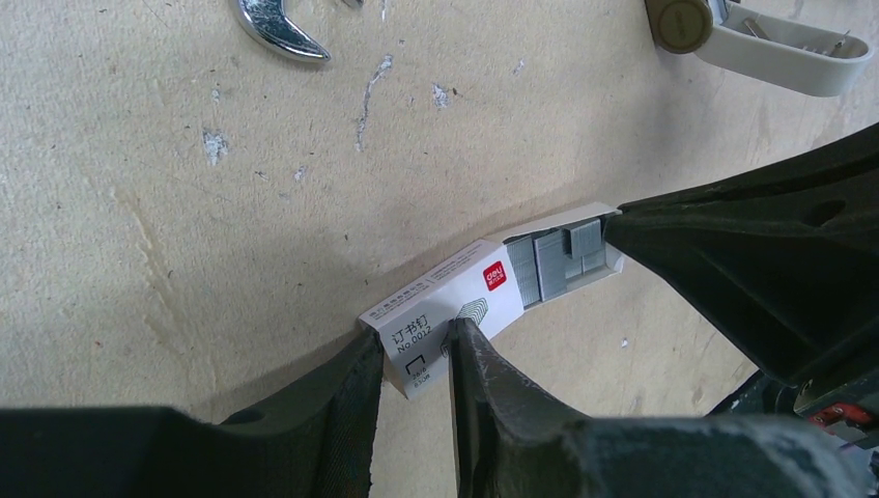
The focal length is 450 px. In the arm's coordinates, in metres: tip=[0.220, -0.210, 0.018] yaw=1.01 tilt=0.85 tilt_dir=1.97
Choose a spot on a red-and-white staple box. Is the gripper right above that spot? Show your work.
Red-and-white staple box: pixel (457, 306)
Where the gripper would land: (422, 328)
Gap right in the picture ~ 0.010 m
Gap up in the picture ~ 0.008 m
Picture right, in the arm's axes = (cos(yaw), sin(yaw)) = (cos(1.01), sin(1.01)) = (0.532, 0.847)
Picture up, in the arm's axes = (-sin(yaw), cos(yaw)) = (-0.847, 0.532)
Move = gap right * picture right + gap up * picture up = 0.010 * (0.532, 0.847) + 0.008 * (-0.847, 0.532) = (-0.001, 0.013) m
Target = tip + move = (0.220, -0.210) + (-0.001, 0.013) = (0.219, -0.197) m
Length of the move = sqrt((-0.001)**2 + 0.013**2) = 0.013 m
Lined up (within 0.02 m)? 0.013 < 0.02, so yes
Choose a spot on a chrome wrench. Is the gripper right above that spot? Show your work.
Chrome wrench: pixel (278, 26)
Where the gripper would land: (422, 328)
Gap right in the picture ~ -0.041 m
Gap up in the picture ~ 0.088 m
Picture right, in the arm's axes = (cos(yaw), sin(yaw)) = (cos(1.01), sin(1.01)) = (0.532, 0.847)
Picture up, in the arm's axes = (-sin(yaw), cos(yaw)) = (-0.847, 0.532)
Move = gap right * picture right + gap up * picture up = -0.041 * (0.532, 0.847) + 0.088 * (-0.847, 0.532) = (-0.096, 0.012) m
Target = tip + move = (0.220, -0.210) + (-0.096, 0.012) = (0.124, -0.198) m
Length of the move = sqrt((-0.096)**2 + 0.012**2) = 0.097 m
Lined up (within 0.02 m)? 0.097 >= 0.02, so no
